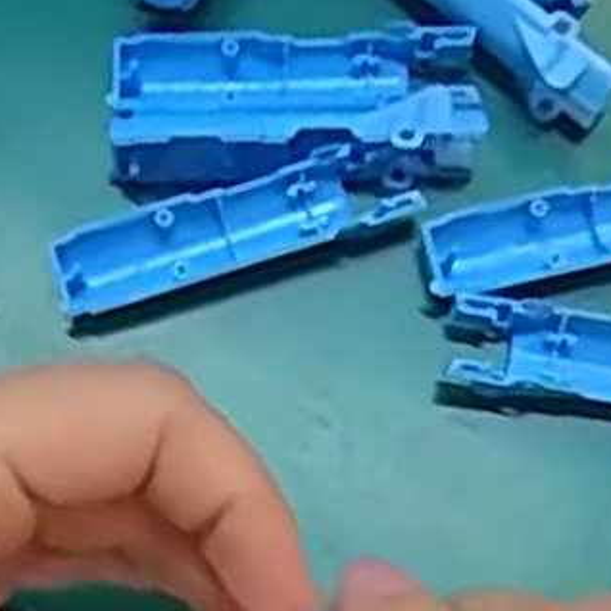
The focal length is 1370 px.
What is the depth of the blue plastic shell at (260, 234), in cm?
29.1
